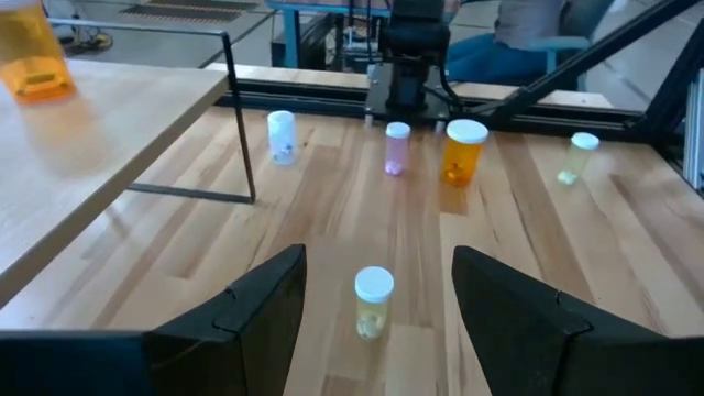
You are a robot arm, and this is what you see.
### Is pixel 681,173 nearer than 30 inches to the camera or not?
Yes

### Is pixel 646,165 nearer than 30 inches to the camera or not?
Yes

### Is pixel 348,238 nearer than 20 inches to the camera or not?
Yes

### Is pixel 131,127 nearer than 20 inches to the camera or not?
Yes

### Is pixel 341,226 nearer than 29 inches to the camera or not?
Yes

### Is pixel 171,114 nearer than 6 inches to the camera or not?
No

